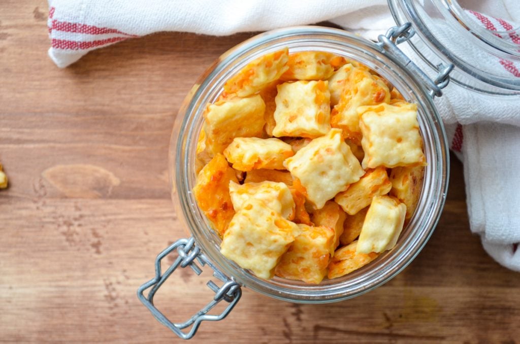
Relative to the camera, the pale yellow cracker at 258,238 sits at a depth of 27.2 centimeters.
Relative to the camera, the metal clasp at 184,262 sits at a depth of 30.1 centimeters.
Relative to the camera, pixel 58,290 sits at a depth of 35.5 centimeters.
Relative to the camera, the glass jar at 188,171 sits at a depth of 29.9 centimeters.
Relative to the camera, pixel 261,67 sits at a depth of 27.5 centimeters.
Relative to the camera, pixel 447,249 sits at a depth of 34.9 centimeters.
